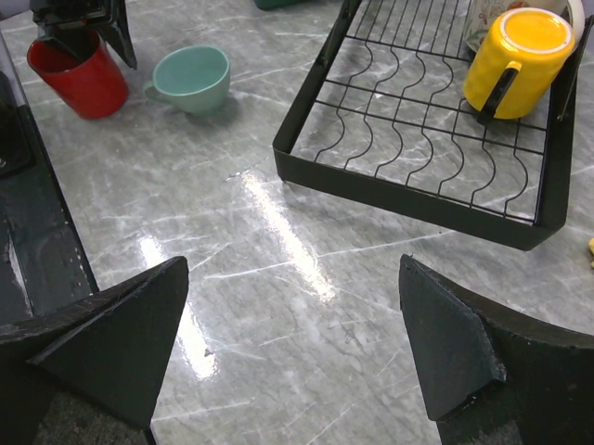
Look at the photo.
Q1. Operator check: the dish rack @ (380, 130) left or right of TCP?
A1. Right.

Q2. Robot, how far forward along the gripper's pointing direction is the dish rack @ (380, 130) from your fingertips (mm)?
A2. 302mm.

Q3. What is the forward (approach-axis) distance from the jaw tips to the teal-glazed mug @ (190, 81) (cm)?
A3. 37.5cm.

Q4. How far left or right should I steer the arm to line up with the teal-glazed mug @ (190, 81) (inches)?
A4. 5.9in to the left.

